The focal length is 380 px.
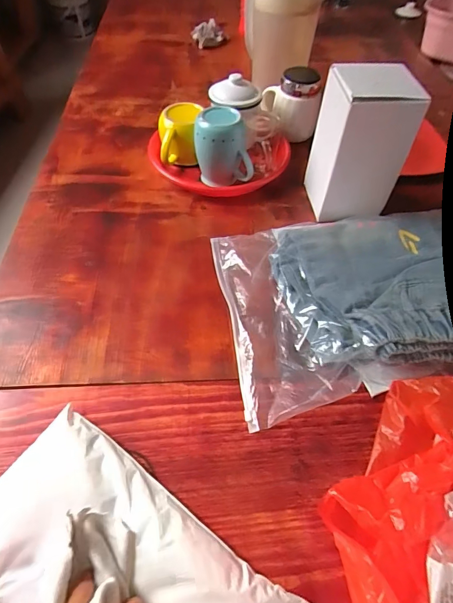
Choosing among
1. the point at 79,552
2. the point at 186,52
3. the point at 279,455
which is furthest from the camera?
the point at 186,52

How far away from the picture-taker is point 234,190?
0.644m

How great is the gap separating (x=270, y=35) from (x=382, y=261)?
1.710 feet

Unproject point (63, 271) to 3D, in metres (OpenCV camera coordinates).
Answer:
(-0.237, -0.044, 0.559)

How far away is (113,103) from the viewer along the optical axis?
85.6 cm

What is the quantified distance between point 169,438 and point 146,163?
19.61 inches

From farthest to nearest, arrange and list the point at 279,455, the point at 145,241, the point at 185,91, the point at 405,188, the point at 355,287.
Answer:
1. the point at 185,91
2. the point at 405,188
3. the point at 145,241
4. the point at 355,287
5. the point at 279,455

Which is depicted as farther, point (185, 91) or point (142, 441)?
point (185, 91)

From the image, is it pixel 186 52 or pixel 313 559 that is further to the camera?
pixel 186 52

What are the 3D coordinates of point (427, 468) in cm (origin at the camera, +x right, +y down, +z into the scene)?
(19.5, 16.2, 37.1)

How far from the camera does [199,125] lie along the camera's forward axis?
1.993ft

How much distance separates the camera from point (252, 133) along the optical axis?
0.698 metres

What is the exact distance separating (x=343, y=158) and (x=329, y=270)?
0.541 ft

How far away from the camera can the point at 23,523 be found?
36.5cm

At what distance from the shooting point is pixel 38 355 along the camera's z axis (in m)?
0.480

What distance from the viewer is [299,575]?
352mm

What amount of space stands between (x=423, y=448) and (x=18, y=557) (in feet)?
1.347

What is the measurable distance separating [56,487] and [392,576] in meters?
0.317

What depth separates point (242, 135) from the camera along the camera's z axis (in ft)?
1.998

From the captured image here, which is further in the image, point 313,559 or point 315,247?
point 315,247

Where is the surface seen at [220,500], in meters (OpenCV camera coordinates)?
(-0.006, 0.201, 0.387)

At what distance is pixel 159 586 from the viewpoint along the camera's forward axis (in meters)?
0.332

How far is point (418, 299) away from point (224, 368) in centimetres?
26.5
